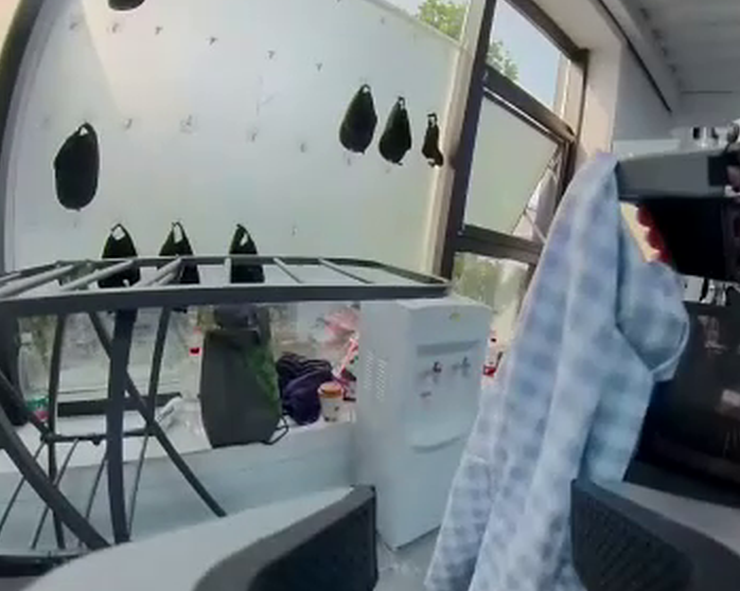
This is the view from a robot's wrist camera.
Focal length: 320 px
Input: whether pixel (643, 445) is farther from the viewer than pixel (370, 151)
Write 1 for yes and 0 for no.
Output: 0
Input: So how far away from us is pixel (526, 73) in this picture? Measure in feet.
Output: About 5 ft
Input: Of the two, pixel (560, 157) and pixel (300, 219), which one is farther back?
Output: Pixel (560, 157)
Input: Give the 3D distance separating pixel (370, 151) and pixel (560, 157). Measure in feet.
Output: About 4 ft
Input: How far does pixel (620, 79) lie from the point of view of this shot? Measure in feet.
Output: About 5 ft
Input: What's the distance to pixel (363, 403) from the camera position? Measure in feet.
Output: About 3 ft
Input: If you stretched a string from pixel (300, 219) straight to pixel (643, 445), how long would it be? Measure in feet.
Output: About 5 ft
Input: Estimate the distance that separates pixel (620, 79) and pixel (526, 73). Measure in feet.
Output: About 2 ft
